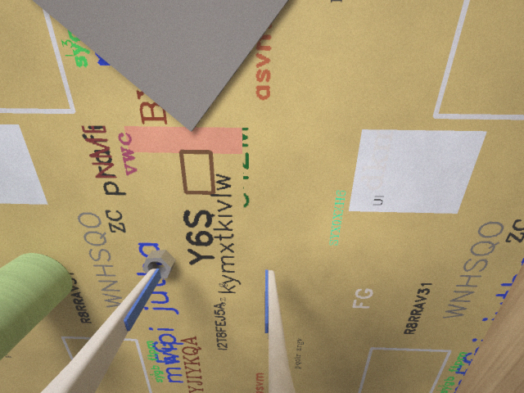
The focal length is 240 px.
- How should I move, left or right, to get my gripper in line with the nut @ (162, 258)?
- left
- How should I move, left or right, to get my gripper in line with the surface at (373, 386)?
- right
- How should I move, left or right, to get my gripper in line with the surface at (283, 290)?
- right
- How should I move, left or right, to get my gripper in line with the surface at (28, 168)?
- left
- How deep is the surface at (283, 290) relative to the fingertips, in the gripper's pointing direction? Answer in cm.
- 1.7 centimeters
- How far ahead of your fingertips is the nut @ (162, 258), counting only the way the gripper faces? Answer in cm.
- 1.1 centimeters
